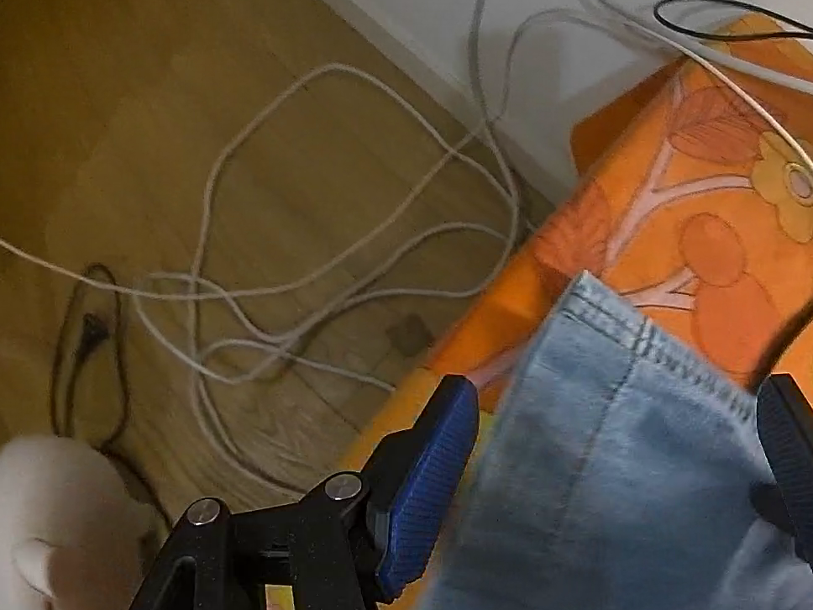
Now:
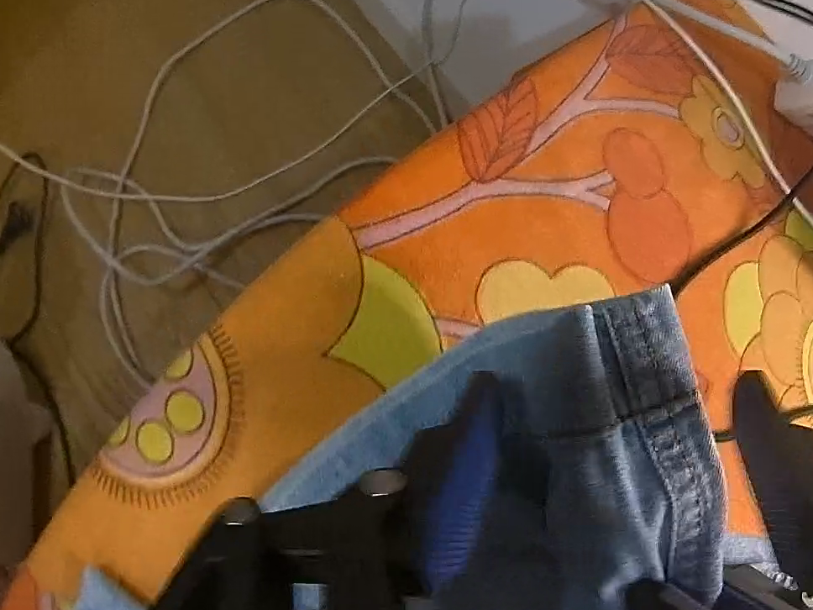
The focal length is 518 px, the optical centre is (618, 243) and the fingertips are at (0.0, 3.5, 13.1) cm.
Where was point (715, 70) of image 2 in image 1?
[778, 124]
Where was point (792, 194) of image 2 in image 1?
out of view
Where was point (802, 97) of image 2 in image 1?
out of view
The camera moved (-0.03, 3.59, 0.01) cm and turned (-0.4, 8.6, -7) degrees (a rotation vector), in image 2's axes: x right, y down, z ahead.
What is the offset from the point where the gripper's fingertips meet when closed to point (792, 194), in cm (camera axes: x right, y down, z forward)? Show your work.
Same point in image 1: out of view, so can't triangulate
Depth ≈ 23.8 cm
Right of the camera ≈ 8.4 cm
Down from the camera ≈ -2.3 cm
From the fingertips = (right, down, depth) − fingertips = (8.4, -2.3, 23.8) − (0.0, 3.5, 13.1) = (8.4, -5.8, 10.7) cm
Between the fingers? no
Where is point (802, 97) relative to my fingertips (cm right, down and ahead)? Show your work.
Same point in image 1: out of view, so can't triangulate
Depth ≈ 25.3 cm
Right of the camera ≈ 9.7 cm
Down from the camera ≈ -7.7 cm
From the fingertips = (right, down, depth) − fingertips = (9.7, -7.7, 25.3) − (0.0, 3.5, 13.1) = (9.7, -11.2, 12.2) cm
Between the fingers? no
